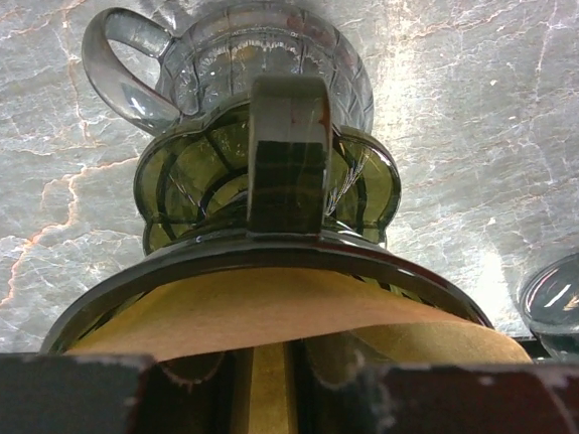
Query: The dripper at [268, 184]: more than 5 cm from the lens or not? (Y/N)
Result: Y
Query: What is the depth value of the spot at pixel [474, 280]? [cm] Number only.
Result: 32.3
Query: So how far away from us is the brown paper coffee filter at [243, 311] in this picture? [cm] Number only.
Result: 7.5
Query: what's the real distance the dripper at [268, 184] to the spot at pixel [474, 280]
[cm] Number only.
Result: 28.4
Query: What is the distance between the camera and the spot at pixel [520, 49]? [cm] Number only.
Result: 22.4
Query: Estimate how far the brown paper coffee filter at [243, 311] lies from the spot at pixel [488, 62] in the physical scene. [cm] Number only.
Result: 21.1
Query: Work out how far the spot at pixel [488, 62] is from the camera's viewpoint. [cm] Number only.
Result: 22.7
